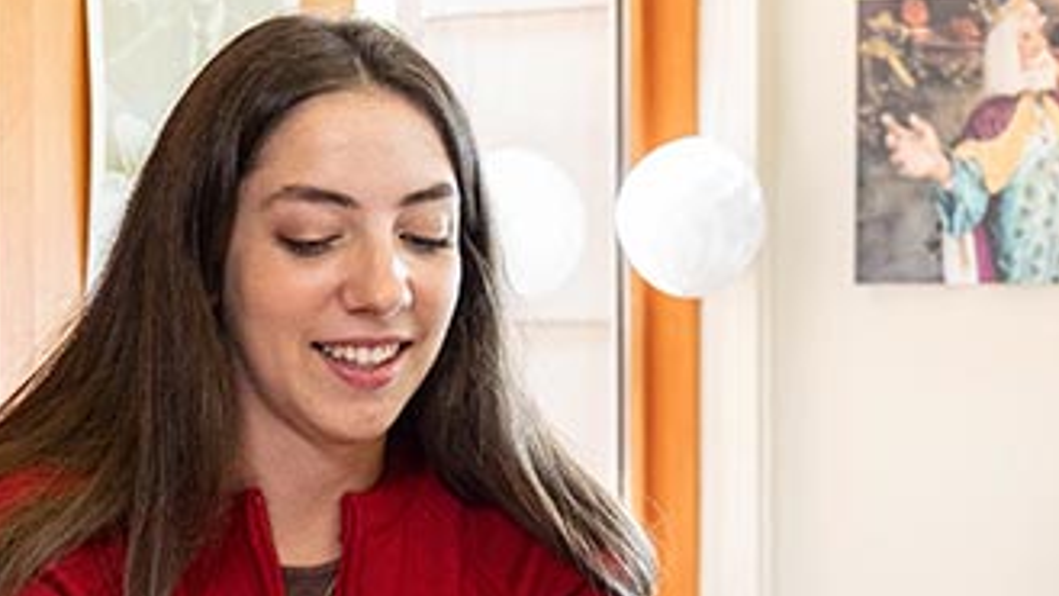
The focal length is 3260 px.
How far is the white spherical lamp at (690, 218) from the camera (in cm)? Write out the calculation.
Edge pixels: (690, 135), (690, 300)
Actual size ~ 24.1 cm
Size in the image = 300 - 135 = 165 px
Depth = focal length * actual size / size in the image = 3260 * 24.1 / 165 = 476.2 cm
